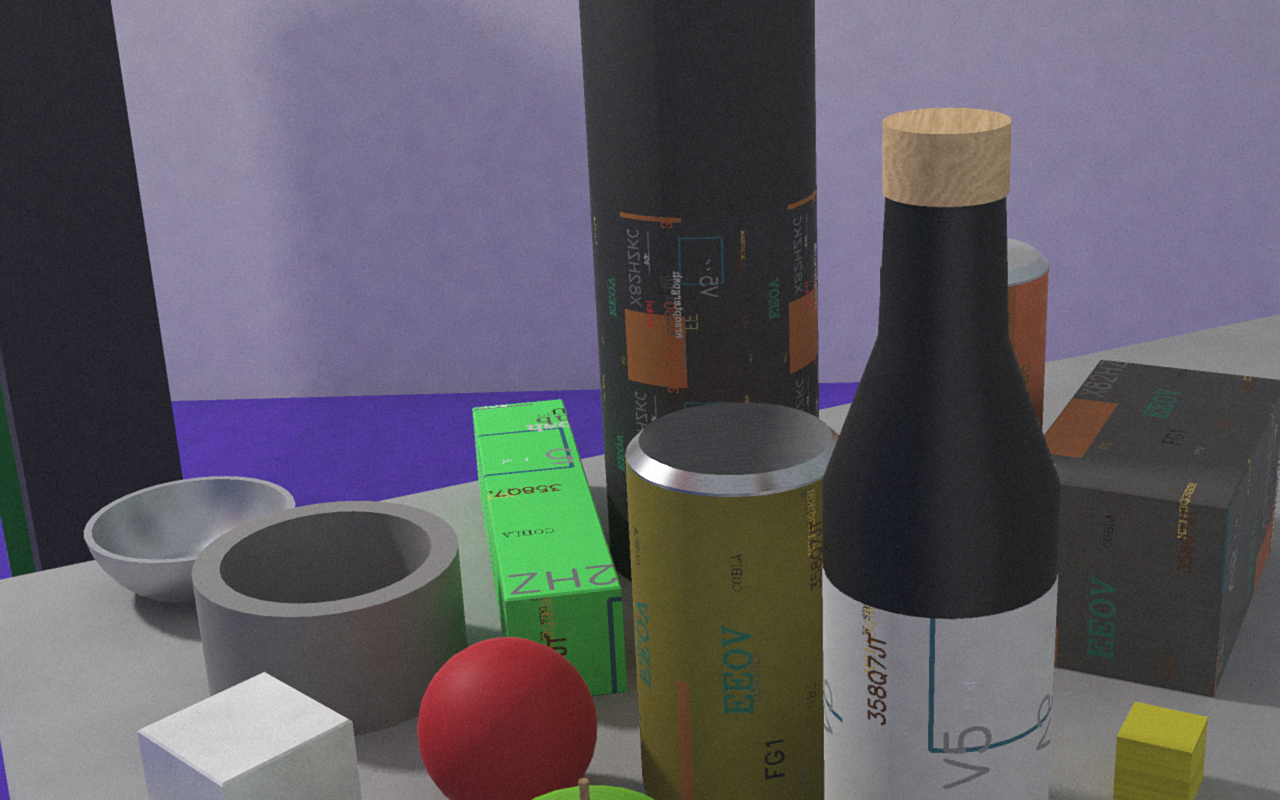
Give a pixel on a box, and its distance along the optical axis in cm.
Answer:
(1162, 520), 58.6 cm

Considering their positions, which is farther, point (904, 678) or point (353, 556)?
point (353, 556)

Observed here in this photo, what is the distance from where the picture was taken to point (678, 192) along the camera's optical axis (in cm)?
62.9

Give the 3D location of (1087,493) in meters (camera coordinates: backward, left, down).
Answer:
(-0.595, -0.154, 0.032)

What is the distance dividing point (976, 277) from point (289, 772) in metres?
0.251

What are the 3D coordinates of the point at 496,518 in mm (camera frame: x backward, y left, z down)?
(-664, 55, 45)

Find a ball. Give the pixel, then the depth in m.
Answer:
(506,722), 0.520 m

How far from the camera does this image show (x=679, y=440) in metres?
0.518

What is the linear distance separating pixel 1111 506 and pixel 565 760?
208 mm

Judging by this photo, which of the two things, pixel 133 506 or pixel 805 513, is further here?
pixel 133 506

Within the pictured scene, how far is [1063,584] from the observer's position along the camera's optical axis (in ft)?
2.003

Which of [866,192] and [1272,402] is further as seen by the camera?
[866,192]

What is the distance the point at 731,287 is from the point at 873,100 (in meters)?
2.788

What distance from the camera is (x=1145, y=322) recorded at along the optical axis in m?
3.480

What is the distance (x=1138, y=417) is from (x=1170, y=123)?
286.4 centimetres

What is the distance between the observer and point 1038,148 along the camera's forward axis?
336.5 cm

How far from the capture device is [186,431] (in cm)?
346.3

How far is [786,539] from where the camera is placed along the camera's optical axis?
498 mm

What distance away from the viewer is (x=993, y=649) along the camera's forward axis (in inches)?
16.76
